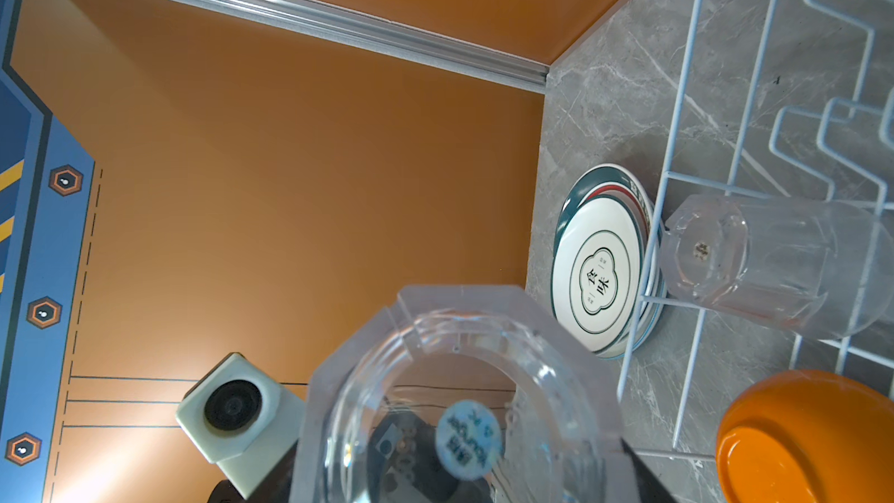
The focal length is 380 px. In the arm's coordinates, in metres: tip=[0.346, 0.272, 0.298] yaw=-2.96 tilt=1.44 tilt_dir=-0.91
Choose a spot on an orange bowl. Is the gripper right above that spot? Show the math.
Orange bowl: pixel (850, 499)
Spot straight below the gripper: right of the picture
Offset right in the picture ≈ -0.050 m
Offset up in the picture ≈ -0.009 m
Picture right, in the arm's axes = (cos(yaw), sin(yaw)) = (cos(-2.96), sin(-2.96)) = (-0.984, -0.181)
Picture up, in the arm's axes = (-sin(yaw), cos(yaw)) = (0.181, -0.984)
Move = offset right × picture right + offset up × picture up = -0.050 × (-0.984, -0.181) + (-0.009) × (0.181, -0.984) = (0.048, 0.018) m
Target = tip + move = (0.346, 0.272) + (0.048, 0.018) = (0.394, 0.290) m
Distance to move = √(0.048² + 0.018²) = 0.051 m
Lined up (within 0.02 m)? 0.051 ≥ 0.02, so no
